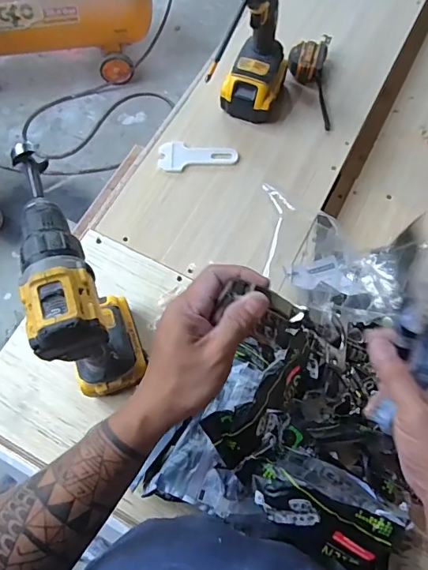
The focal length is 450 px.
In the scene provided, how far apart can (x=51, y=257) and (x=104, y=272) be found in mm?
255

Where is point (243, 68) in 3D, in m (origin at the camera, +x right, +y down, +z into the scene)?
(0.044, -0.325, 0.675)

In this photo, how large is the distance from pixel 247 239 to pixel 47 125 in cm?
153.1

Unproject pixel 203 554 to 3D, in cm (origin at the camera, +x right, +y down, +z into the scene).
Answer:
(-0.8, 21.2, 35.4)

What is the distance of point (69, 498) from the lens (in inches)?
13.76

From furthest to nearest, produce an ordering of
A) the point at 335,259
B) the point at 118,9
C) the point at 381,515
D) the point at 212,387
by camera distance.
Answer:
the point at 118,9 > the point at 335,259 > the point at 381,515 > the point at 212,387

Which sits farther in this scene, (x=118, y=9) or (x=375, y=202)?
(x=118, y=9)

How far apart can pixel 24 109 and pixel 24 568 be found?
1900 mm

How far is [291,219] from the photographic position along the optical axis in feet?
2.14

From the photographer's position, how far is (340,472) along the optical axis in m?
0.44

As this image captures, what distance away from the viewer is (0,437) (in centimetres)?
54.5

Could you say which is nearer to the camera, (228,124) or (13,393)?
(13,393)

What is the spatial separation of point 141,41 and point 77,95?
35.0 centimetres

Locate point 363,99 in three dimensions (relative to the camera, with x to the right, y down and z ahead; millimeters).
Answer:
(246, -306, 741)

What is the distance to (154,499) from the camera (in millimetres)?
509

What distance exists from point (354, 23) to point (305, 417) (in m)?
0.71

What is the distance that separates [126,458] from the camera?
0.36 meters

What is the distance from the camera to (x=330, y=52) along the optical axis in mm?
784

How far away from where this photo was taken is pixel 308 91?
0.75 meters

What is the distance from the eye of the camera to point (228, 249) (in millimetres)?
649

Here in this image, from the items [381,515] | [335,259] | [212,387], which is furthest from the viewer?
[335,259]

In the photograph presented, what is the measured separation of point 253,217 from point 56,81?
1609 millimetres

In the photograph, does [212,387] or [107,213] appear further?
[107,213]
